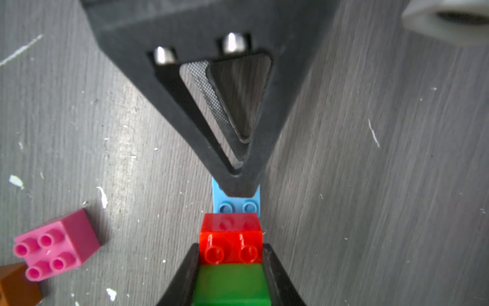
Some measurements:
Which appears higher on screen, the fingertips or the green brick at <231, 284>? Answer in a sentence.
The fingertips are higher in the shot.
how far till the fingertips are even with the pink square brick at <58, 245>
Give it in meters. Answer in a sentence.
Only counting the approach direction, the pink square brick at <58, 245> is forward of the fingertip plane by 0.011m.
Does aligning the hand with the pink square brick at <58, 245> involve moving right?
no
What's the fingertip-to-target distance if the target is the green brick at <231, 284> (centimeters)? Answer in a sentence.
The green brick at <231, 284> lies roughly 2.2cm from the fingertips.
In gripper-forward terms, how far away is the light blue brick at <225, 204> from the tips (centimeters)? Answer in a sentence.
The fingertips would come level with the light blue brick at <225, 204> after a forward move of 2.2cm.
